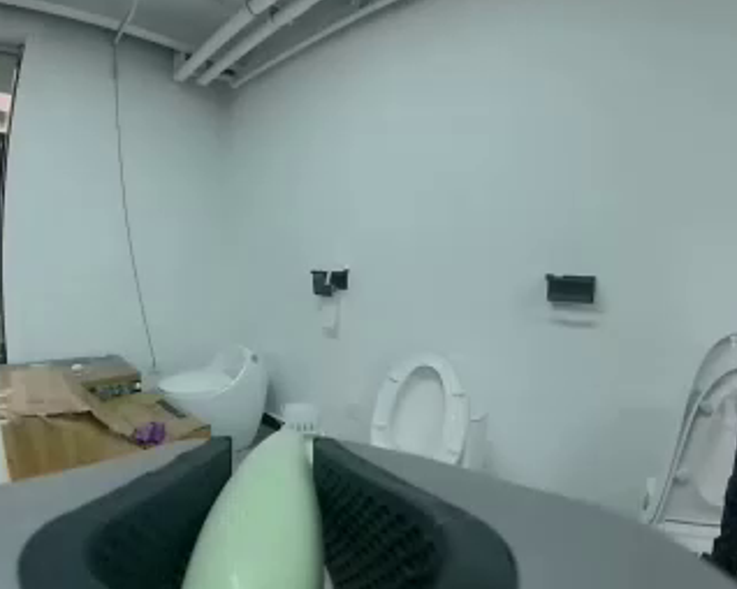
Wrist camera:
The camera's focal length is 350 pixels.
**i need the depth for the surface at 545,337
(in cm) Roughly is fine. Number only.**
139

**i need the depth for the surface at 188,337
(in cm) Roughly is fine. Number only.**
231

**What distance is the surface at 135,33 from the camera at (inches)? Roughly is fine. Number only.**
62

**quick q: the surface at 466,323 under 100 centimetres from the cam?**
Nope.

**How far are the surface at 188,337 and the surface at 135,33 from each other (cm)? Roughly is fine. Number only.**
218

